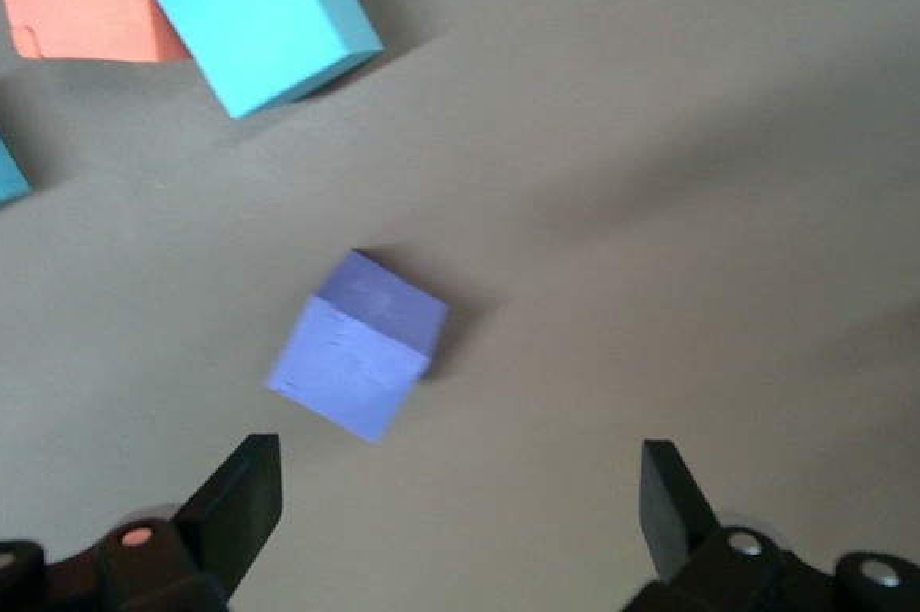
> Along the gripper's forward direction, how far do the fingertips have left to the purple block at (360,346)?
5.0 inches
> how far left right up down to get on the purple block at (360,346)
2.2 inches left; 0.0 inches up
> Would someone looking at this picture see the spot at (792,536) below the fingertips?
yes
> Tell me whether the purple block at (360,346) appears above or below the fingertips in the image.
above
